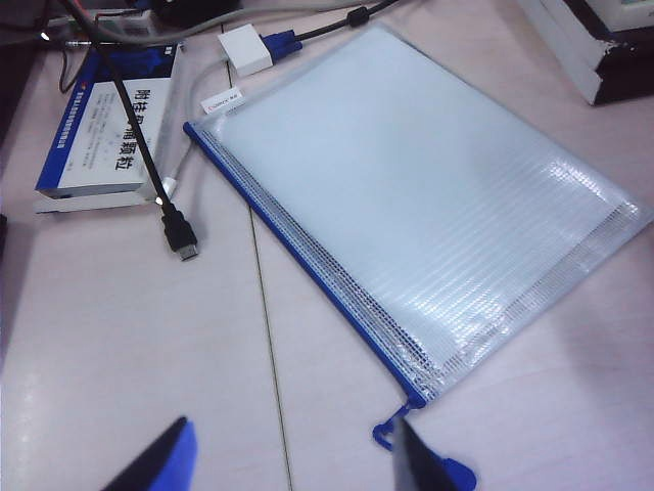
[request] Point to the file bag, then give the depth in centimetres.
[reply] x=409, y=195, 38 cm
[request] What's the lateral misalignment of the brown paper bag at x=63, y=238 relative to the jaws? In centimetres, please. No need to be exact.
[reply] I don't see any brown paper bag in this image.
